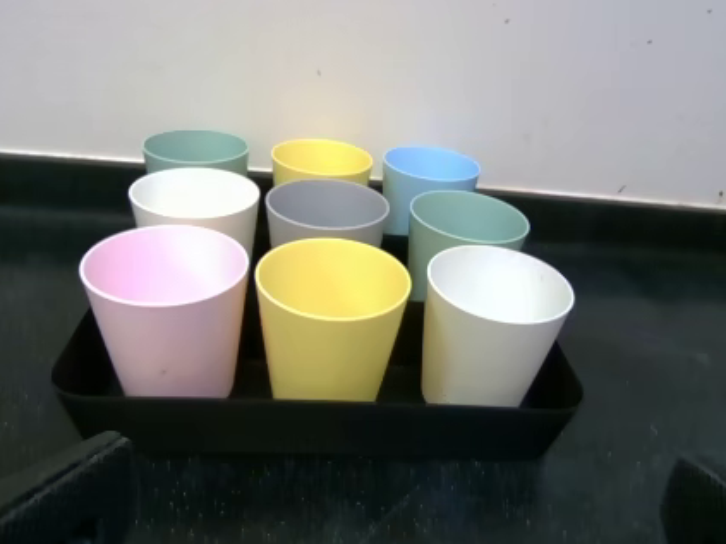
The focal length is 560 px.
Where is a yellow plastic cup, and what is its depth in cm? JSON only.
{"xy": [335, 285], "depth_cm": 29.2}
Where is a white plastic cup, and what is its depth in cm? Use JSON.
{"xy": [522, 306], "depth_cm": 29.6}
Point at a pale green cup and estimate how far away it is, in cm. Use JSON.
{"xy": [457, 218], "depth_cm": 36.5}
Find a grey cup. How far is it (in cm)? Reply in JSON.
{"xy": [320, 208], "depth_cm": 34.4}
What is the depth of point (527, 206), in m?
0.482
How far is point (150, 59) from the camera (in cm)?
41.0
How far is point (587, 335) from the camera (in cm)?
39.9
